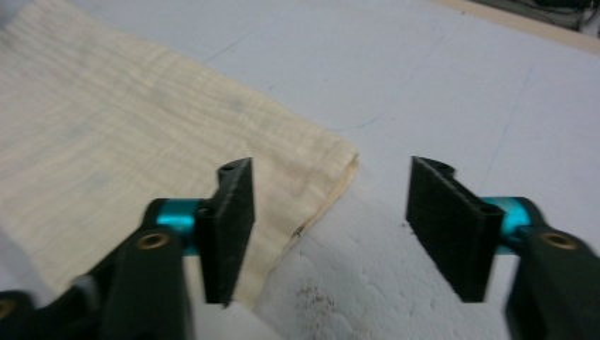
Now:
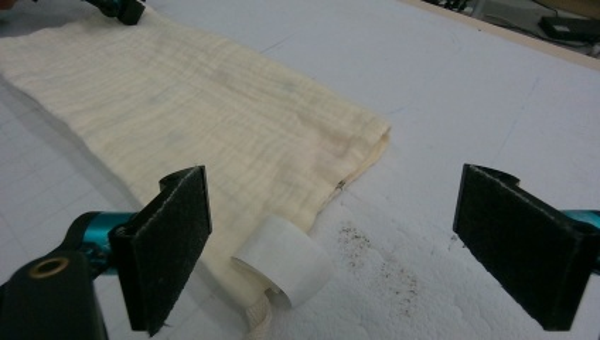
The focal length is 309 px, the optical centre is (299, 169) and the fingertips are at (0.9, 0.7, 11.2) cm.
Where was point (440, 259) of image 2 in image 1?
[422, 321]
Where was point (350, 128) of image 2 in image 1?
[308, 157]
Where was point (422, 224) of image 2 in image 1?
[398, 274]
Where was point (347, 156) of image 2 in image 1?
[305, 195]
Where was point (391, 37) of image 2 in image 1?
[362, 29]
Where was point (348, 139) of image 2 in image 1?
[307, 172]
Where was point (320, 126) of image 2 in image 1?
[273, 156]
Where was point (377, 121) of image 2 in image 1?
[340, 146]
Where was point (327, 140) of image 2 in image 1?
[282, 174]
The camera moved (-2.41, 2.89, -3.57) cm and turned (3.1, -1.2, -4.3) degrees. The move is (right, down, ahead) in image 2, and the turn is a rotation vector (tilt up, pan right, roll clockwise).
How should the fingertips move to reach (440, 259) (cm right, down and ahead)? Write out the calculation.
Same point in image 1: (422, 321)
Lens distortion: small
Corrected for the turn = (422, 321) rotated by (-3.1, 1.2, 4.3) degrees = (420, 353)
Disparity in y = 353 - 259 = 94 px
Pixels from centre = 353 - 169 = 184 px
Depth = (focal length × move down - pixels from centre × move ahead) / disparity = (309 × 2.89 - 184 × (-3.57)) / 94 = (893.01 - (-656.88)) / 94 = 1549.89 / 94 = 16.5 cm
Right of the camera = (x - centre x) × depth / focal length = (440 - 299) × 16.5 / 309 = 7.5 cm
Down from the camera = (y - centre y) × depth / focal length = (259 - 169) × 16.5 / 309 = 4.8 cm
Offset = (right, down, depth) - fingertips = (7.5, 4.8, 16.5) - (0.9, 0.7, 11.2) = (6.6, 4.1, 5.3) cm
Would closing now pinch that exact spot? no
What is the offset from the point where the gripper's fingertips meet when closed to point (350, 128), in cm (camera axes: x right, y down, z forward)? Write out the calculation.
Same point in image 1: (308, 157)
Lens distortion: small
Corrected for the turn = (308, 157) rotated by (-3.1, 1.2, 4.3) degrees = (315, 175)
Disparity in y = 175 - 128 = 47 px
Pixels from centre = 175 - 169 = 6 px
Depth = (focal length × move down - pixels from centre × move ahead) / disparity = (309 × 2.89 - 6 × (-3.57)) / 47 = (893.01 - (-21.42)) / 47 = 914.43 / 47 = 19.5 cm
Right of the camera = (x - centre x) × depth / focal length = (350 - 299) × 19.5 / 309 = 3.2 cm
Down from the camera = (y - centre y) × depth / focal length = (128 - 169) × 19.5 / 309 = -2.6 cm
Offset = (right, down, depth) - fingertips = (3.2, -2.6, 19.5) - (0.9, 0.7, 11.2) = (2.3, -3.3, 8.3) cm
Would closing now pinch that exact spot? no
